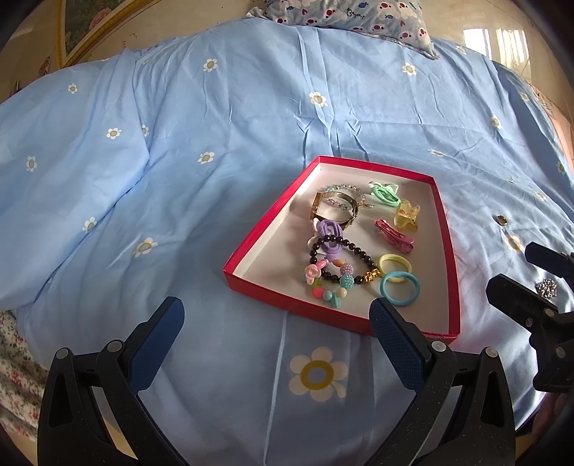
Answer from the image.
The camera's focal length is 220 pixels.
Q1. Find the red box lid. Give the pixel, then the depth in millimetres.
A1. 341,315, 151 millimeters

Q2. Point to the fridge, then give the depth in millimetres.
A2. I can't see the fridge here.

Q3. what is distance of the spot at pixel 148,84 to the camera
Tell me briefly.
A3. It's roughly 526 millimeters from the lens.

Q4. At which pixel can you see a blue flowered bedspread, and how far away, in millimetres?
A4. 215,143, 549 millimeters

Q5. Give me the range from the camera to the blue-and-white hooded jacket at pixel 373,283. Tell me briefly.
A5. This photo doesn't show any blue-and-white hooded jacket.

